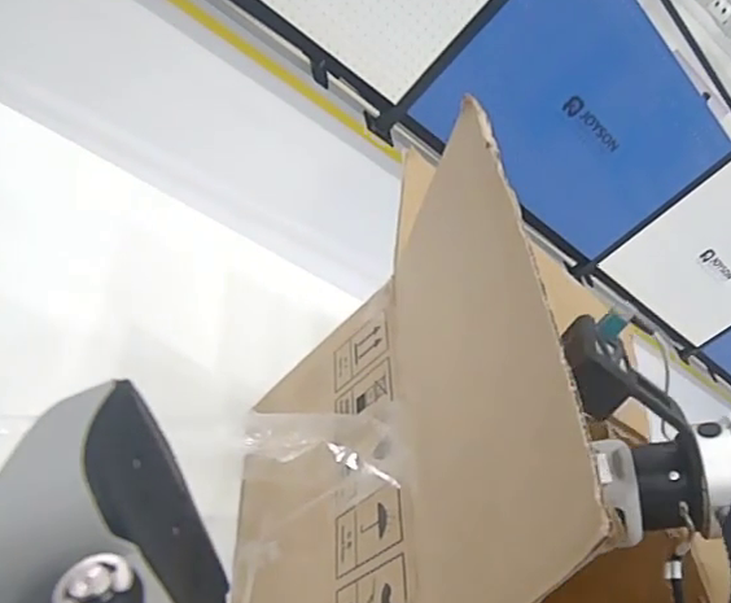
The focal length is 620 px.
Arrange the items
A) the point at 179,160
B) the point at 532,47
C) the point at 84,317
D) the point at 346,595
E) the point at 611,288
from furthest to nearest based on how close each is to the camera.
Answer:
the point at 611,288 → the point at 532,47 → the point at 179,160 → the point at 84,317 → the point at 346,595

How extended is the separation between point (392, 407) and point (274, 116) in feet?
6.777

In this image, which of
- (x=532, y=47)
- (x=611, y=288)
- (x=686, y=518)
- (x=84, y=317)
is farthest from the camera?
(x=611, y=288)

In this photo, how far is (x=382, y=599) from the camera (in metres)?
0.248

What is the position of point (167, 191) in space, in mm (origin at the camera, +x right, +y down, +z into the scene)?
(-476, -262, 1635)

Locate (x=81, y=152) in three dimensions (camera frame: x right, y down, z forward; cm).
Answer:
(-21.4, -11.0, 51.8)

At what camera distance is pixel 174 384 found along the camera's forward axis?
1.427ft

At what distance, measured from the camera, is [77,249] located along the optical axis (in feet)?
1.501

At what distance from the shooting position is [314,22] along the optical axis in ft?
7.968

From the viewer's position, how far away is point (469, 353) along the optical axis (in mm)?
247

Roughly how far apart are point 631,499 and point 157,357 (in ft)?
1.064

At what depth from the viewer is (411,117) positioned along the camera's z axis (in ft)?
8.953

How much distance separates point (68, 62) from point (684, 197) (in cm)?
277.9

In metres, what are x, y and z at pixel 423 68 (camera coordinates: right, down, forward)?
(0.233, -0.911, 2.577)

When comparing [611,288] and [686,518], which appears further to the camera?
[611,288]

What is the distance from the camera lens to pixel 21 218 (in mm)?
444

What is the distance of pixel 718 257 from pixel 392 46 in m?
2.297

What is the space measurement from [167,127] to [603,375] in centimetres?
170.1

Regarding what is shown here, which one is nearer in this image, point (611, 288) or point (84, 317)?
point (84, 317)

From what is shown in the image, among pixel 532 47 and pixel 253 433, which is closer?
pixel 253 433

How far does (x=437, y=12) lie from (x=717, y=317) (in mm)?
2770

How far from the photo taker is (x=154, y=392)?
420mm

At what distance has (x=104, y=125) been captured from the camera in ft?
5.370
